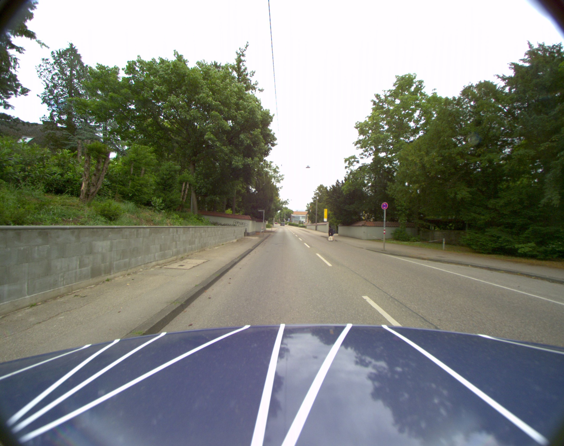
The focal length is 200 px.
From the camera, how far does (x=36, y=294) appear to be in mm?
3152

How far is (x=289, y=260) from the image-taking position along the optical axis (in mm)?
9044

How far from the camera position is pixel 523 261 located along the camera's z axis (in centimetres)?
932

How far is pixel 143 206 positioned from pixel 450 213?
19.0 meters

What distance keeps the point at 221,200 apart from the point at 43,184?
11900 millimetres

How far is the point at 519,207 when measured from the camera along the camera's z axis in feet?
32.1

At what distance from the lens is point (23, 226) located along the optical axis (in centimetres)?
405

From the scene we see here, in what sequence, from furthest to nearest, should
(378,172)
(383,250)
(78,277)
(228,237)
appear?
(378,172)
(228,237)
(383,250)
(78,277)

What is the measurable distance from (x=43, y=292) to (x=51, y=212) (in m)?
3.40

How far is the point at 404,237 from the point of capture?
64.5ft

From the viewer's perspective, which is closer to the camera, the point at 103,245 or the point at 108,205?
the point at 103,245

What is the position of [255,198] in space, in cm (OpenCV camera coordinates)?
(-328, -324, 2375)

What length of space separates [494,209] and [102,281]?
1777 centimetres

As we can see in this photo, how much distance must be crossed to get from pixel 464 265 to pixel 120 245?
1222 centimetres

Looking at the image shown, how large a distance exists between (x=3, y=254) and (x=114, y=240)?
1.82 m

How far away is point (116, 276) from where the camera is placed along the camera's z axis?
4.65m

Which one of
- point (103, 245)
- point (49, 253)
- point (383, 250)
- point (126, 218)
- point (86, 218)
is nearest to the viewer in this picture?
point (49, 253)

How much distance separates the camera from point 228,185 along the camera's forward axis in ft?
55.6

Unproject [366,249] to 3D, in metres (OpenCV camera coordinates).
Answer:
(5.78, 1.67, 13.80)

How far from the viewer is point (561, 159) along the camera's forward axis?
742 cm

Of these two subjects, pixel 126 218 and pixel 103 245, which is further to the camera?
pixel 126 218

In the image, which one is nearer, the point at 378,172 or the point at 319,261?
the point at 319,261

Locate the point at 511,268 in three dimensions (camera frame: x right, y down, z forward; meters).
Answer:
(8.98, 1.71, 7.77)
